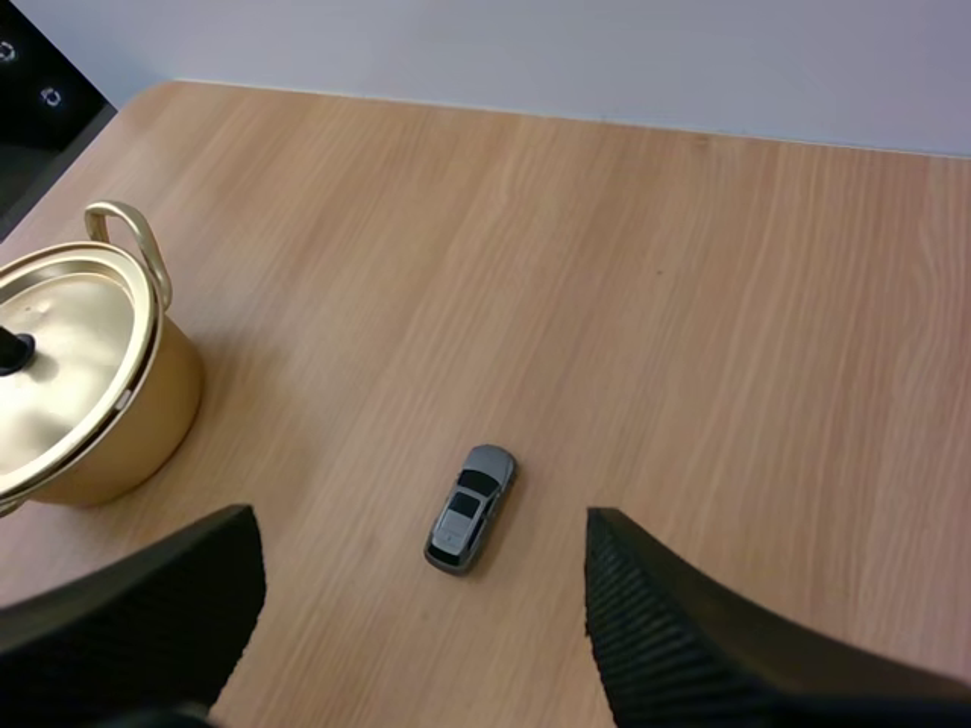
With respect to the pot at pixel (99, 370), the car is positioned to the right in the frame.
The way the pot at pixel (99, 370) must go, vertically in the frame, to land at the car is down.
